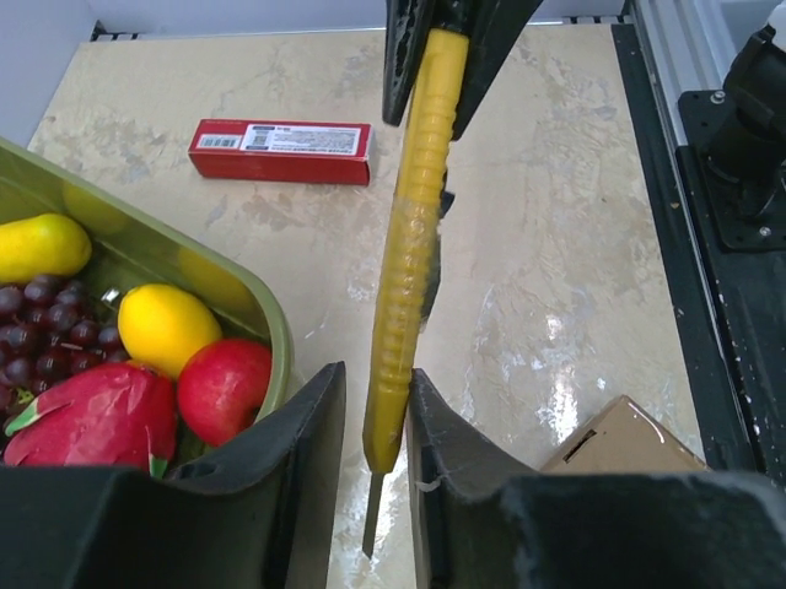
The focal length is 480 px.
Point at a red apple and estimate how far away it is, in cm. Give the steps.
Pixel: (222, 383)
Opposite edges: (199, 436), (244, 340)
Size in the image = √((244 − 199)² + (436 − 340)²) = 106 px
Actual size ≈ 6.9 cm
Distance = focal length × actual size / size in the image = 480 × 6.9 / 106 = 31.2 cm
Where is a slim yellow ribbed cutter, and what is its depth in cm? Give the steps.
Pixel: (410, 242)
Opposite edges: (372, 471), (446, 30)
Size in the image = √((446 − 372)² + (471 − 30)²) = 447 px
Actual size ≈ 10.6 cm
Distance = focal length × actual size / size in the image = 480 × 10.6 / 447 = 11.4 cm
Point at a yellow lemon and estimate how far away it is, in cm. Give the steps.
Pixel: (165, 324)
Opposite edges: (131, 354), (194, 296)
Size in the image = √((194 − 131)² + (354 − 296)²) = 86 px
Actual size ≈ 6.0 cm
Distance = focal length × actual size / size in the image = 480 × 6.0 / 86 = 33.5 cm
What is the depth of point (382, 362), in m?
0.116
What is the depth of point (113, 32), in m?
0.692
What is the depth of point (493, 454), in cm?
8.2
